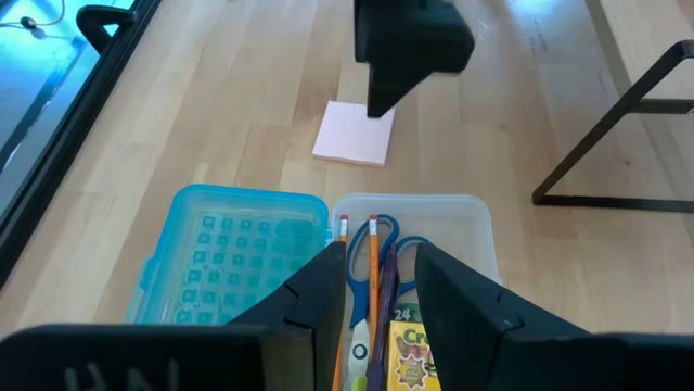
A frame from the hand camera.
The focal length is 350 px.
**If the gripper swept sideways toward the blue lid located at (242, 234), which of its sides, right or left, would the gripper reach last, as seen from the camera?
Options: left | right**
left

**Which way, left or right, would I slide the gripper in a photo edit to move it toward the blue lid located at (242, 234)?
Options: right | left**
left

